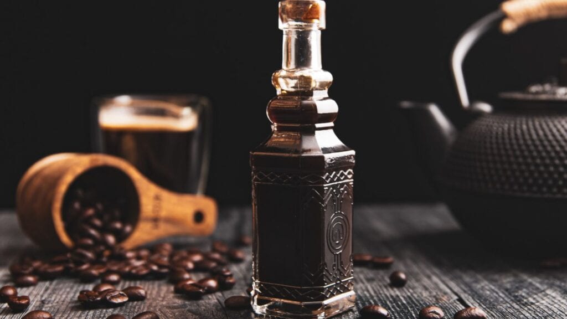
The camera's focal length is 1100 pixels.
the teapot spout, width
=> Around 30 mm, I'd say.
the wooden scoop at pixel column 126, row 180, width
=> Around 58 mm, I'd say.
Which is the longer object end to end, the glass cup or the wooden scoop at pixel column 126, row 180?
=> my pick is the wooden scoop
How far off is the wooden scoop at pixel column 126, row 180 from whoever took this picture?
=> Around 740 mm.
